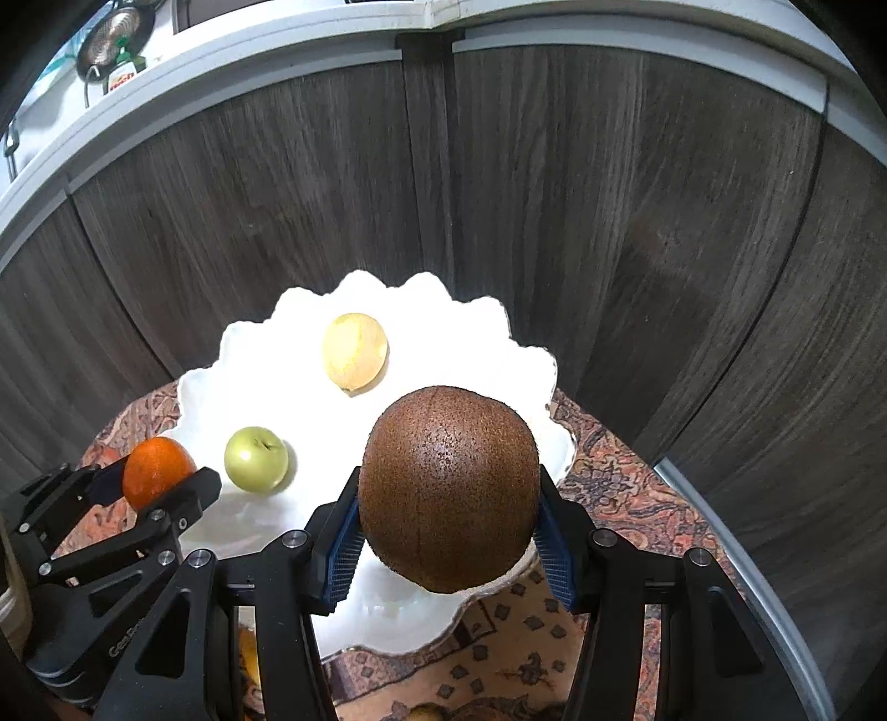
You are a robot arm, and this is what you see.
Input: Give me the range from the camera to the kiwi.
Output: 3.2 inches
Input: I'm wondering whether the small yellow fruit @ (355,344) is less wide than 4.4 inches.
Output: yes
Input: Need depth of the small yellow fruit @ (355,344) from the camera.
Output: 9.9 inches
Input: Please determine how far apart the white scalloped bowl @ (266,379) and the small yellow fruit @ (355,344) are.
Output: 3.6 inches
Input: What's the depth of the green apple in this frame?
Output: 7.9 inches
